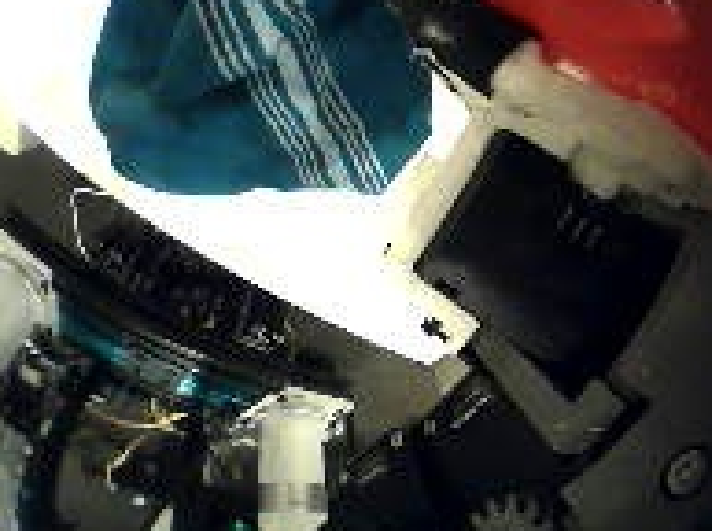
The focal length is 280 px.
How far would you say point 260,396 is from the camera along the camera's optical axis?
1.380ft

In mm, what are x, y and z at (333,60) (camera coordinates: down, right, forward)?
(-129, -14, 151)

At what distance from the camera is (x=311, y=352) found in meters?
1.492

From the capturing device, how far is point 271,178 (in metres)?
0.235

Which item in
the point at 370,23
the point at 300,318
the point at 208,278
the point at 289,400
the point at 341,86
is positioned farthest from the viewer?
the point at 300,318

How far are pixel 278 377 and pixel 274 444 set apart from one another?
13.4 centimetres

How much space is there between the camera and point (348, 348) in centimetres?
150.0

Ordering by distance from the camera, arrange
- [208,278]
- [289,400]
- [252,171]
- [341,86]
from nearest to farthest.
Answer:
[341,86], [252,171], [289,400], [208,278]

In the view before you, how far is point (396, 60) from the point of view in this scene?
155 mm

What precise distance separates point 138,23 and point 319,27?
129 mm

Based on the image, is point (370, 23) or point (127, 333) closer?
point (370, 23)

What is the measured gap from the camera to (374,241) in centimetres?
32.1

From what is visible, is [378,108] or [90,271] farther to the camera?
[90,271]

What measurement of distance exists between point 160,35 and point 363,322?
38.9 centimetres

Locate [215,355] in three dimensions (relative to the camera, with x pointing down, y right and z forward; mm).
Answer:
(129, -187, 362)

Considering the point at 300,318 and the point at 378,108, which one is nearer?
the point at 378,108

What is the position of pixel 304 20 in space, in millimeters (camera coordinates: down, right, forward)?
(-153, -32, 135)

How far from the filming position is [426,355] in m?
0.473

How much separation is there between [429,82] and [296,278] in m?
0.257

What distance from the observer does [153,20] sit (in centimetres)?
11.3

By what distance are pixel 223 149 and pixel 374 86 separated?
0.138m

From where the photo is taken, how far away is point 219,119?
0.194m

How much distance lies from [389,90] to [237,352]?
1.263 feet
